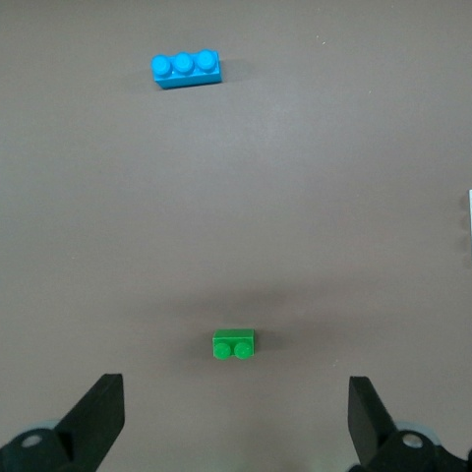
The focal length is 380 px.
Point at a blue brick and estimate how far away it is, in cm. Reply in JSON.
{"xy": [185, 69], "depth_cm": 52.7}
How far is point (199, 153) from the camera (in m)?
0.589
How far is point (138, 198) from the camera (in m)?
0.595
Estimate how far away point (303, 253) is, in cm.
60.9
